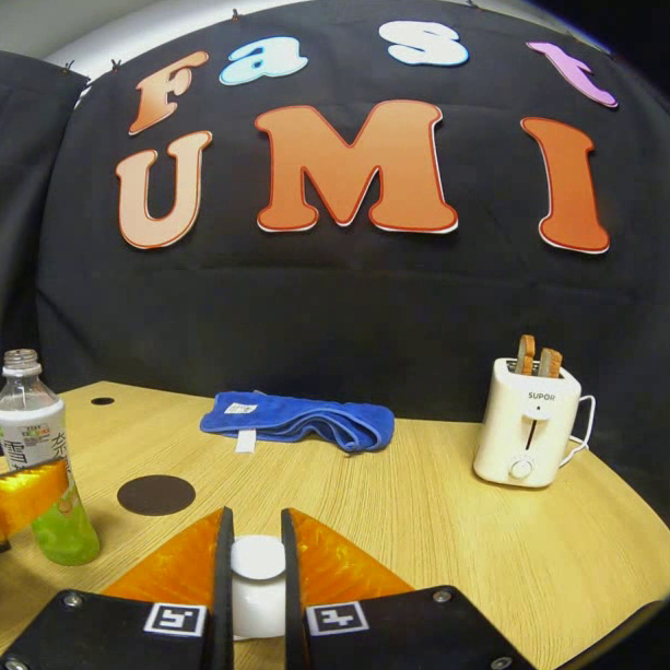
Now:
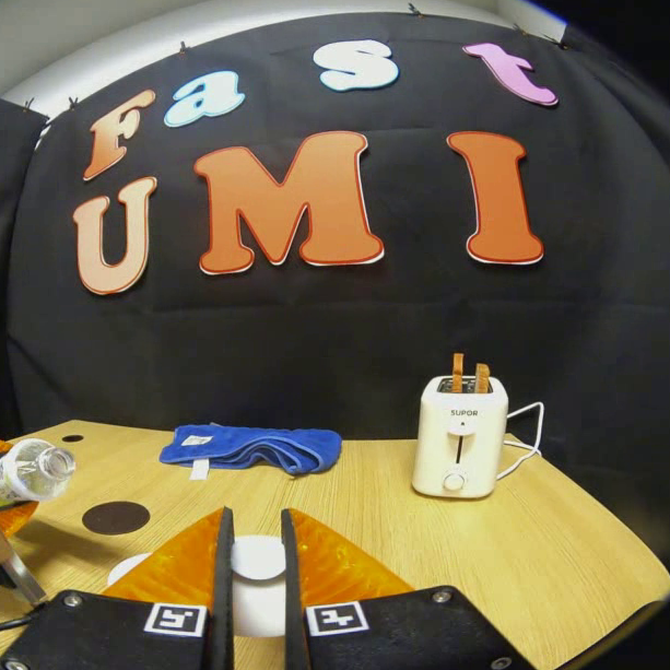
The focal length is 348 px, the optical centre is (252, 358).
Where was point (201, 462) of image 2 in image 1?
[247, 433]
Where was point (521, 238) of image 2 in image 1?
[590, 228]
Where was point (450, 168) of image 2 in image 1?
[524, 150]
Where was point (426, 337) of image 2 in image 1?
[492, 317]
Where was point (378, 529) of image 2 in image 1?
[445, 515]
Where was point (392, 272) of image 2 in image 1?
[463, 246]
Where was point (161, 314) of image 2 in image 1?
[208, 271]
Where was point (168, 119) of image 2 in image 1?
[224, 78]
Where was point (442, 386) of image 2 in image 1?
[510, 367]
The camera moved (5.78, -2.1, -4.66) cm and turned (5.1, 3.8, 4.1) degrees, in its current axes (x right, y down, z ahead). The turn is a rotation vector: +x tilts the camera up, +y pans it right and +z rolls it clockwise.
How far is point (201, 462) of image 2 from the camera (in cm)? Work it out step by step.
Match in image 1: (247, 433)
Lens distortion: too large to triangulate
Estimated depth: about 59.9 cm
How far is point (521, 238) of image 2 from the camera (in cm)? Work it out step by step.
Match in image 1: (590, 228)
Lens distortion: too large to triangulate
Estimated depth: about 42.2 cm
